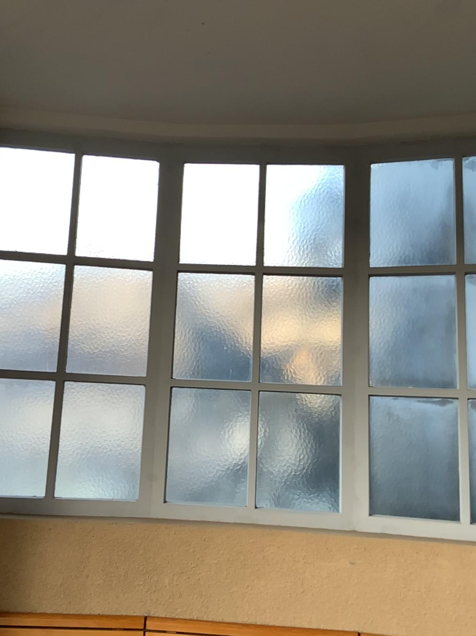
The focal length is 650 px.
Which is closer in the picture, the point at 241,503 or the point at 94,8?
the point at 94,8

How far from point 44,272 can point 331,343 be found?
1.74 m

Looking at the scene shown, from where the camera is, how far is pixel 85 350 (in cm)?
379

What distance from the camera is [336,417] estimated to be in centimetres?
371

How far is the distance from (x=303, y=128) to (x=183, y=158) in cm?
75

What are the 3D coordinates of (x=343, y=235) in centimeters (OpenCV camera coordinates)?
(62, -49, 389)

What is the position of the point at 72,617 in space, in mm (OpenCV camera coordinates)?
(-839, 1517, 3289)

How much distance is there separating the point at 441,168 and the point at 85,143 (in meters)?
2.13

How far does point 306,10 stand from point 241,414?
2.12 metres

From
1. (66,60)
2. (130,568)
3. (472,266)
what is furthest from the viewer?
(472,266)

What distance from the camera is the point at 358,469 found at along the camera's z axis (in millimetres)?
3626

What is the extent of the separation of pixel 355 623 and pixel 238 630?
589 mm

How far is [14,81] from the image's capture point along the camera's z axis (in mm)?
3435

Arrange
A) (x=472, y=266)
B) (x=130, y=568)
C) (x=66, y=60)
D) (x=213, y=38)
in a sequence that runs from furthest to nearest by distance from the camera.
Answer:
(x=472, y=266), (x=130, y=568), (x=66, y=60), (x=213, y=38)

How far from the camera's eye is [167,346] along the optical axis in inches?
151

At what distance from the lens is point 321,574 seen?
340 centimetres

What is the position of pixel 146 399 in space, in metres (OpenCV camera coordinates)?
(-0.53, 0.47, 3.78)

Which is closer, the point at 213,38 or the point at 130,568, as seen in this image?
the point at 213,38

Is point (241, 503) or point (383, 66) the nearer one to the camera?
point (383, 66)

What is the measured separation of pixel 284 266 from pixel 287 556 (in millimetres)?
1615

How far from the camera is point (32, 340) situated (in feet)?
12.3

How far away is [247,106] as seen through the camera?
3629 millimetres

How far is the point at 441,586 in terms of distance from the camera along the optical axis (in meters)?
3.30
